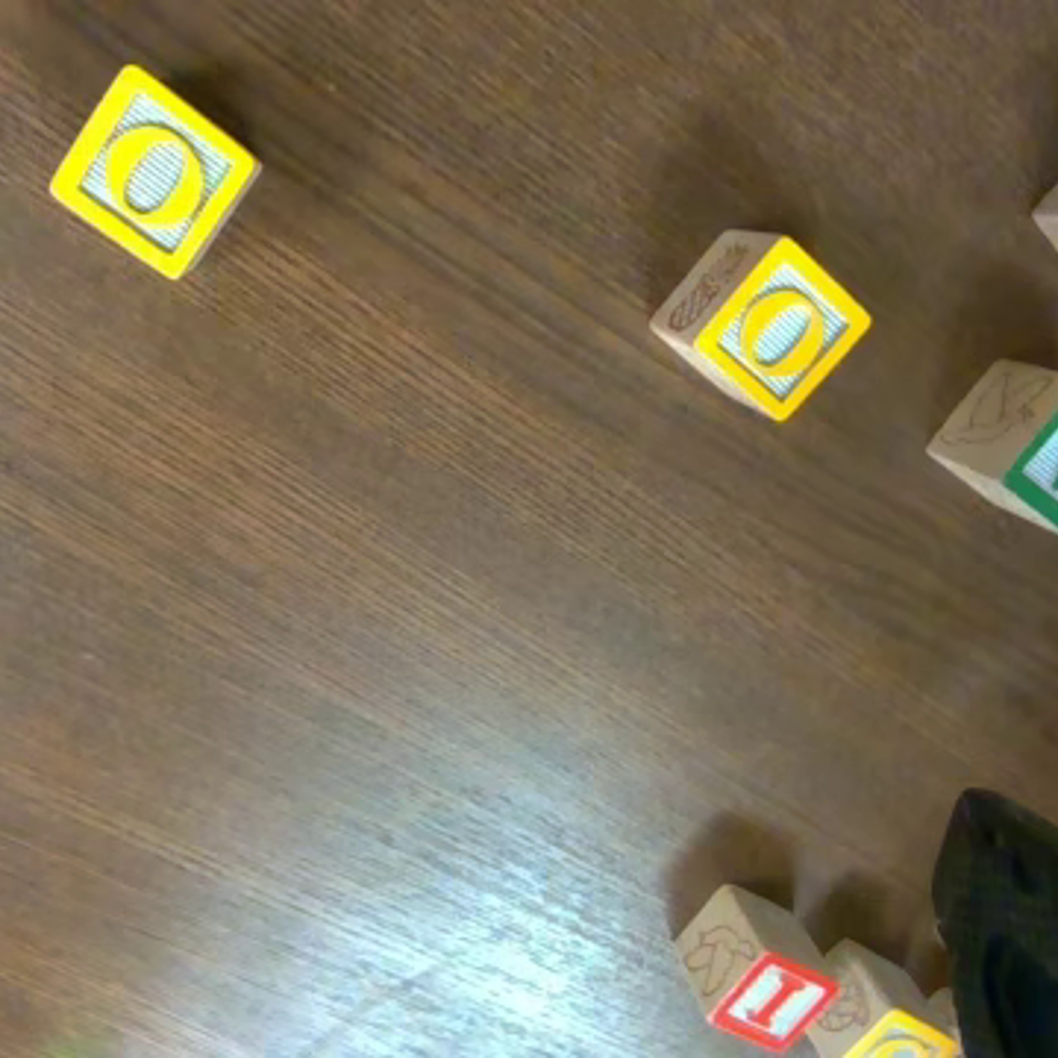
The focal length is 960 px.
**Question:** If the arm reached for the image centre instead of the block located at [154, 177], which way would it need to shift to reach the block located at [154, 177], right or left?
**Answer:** left

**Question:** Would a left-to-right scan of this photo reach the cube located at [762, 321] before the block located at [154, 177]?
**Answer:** no

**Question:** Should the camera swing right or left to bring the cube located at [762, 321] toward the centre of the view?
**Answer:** right

